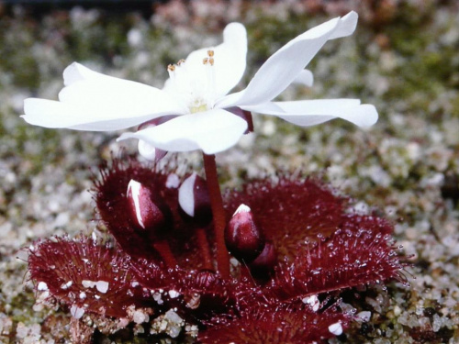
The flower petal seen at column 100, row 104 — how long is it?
1.3 cm
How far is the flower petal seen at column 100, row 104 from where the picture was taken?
8.3 cm
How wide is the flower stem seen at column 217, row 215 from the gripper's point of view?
0.1 cm
